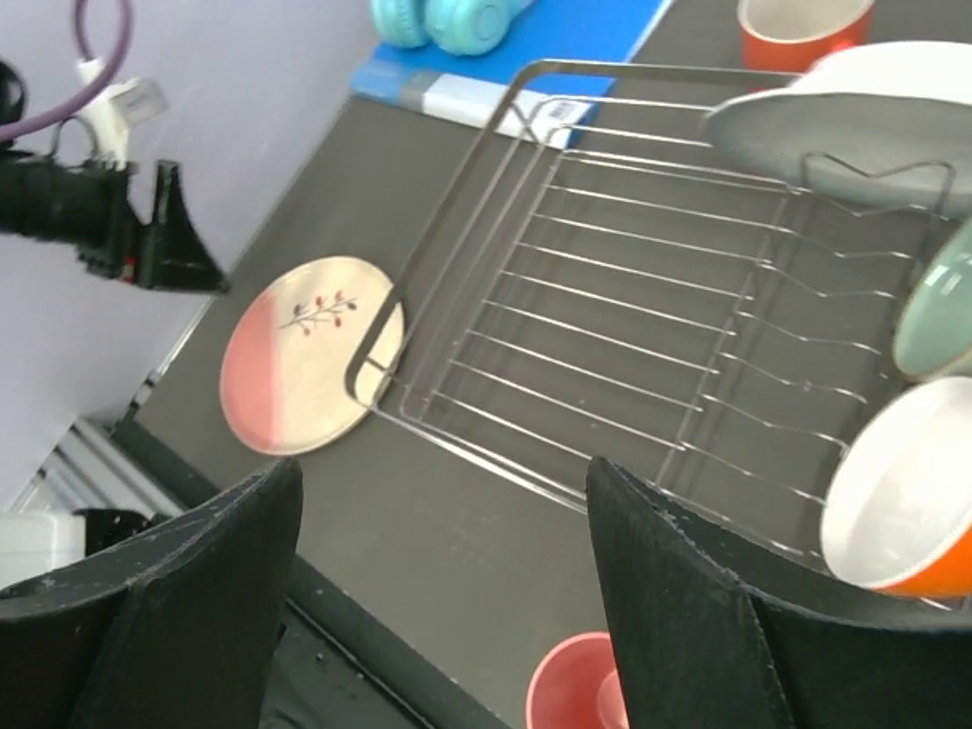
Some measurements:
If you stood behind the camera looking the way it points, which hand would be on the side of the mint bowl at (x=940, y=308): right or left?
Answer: right
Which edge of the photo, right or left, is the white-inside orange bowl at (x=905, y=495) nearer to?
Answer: right
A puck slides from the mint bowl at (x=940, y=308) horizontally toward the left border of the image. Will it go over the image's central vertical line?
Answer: yes
